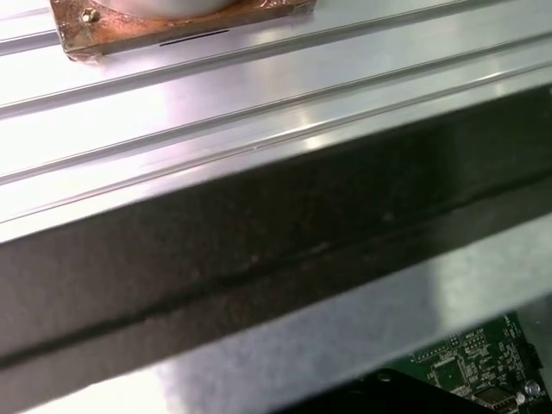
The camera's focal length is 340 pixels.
Input: what depth is the spot at pixel (157,71) at
Reply in plain English.
Output: The distance from the camera to the spot at pixel (157,71) comes out to 207 millimetres.
Input: Distance of the spot at pixel (134,181) from the lens? Reply in plain English.
Output: From where the picture was taken, the spot at pixel (134,181) is about 199 millimetres away.
Input: Along the viewing direction, how far away is the spot at pixel (204,34)? Reply in plain English.
Output: The camera is separated from the spot at pixel (204,34) by 215 millimetres.
Input: From where this photo was taken, how far away is the spot at pixel (27,200)? Reply in plain English.
Output: Measured from the camera, the spot at pixel (27,200) is 189 millimetres away.
